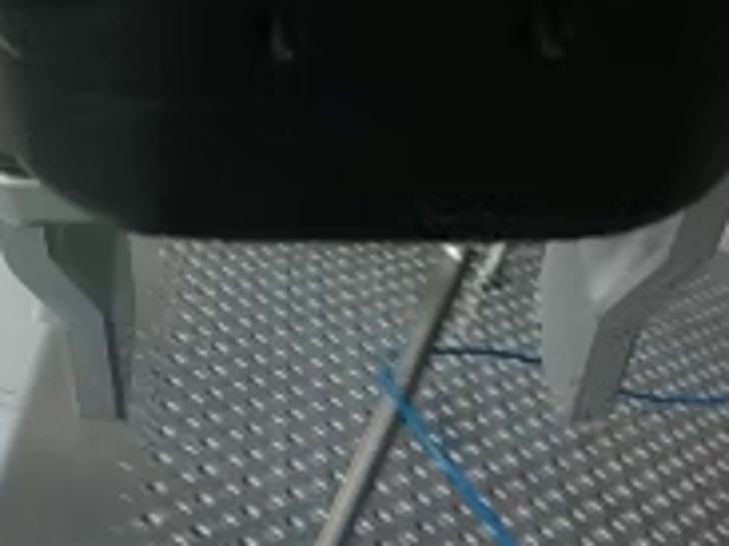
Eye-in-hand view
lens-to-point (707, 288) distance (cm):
88
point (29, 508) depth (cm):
45
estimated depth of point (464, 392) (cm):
64
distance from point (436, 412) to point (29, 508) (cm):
23
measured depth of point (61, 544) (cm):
44
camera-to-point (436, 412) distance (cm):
62
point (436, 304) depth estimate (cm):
41
